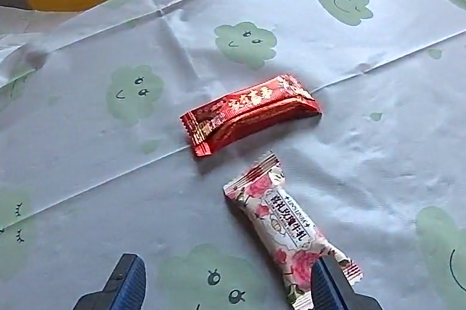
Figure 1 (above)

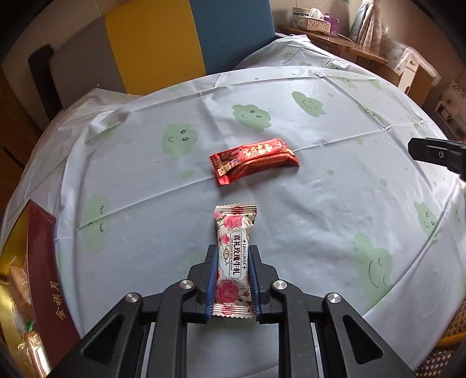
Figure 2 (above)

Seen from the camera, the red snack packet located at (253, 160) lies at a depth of 151 millimetres.
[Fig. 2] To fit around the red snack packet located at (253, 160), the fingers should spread 27 millimetres.
